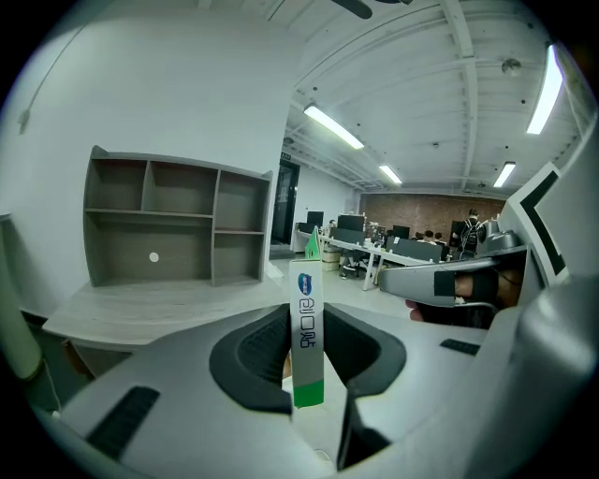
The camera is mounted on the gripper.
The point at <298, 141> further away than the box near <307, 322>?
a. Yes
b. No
a
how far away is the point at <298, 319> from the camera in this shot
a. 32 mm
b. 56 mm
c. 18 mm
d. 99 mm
d
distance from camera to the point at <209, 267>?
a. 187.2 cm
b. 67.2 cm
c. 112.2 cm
b
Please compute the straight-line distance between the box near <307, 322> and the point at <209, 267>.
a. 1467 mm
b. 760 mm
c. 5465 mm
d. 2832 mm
b
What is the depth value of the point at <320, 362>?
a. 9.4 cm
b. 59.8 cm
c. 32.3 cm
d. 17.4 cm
a
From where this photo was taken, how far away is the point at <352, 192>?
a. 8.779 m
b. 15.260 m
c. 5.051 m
c
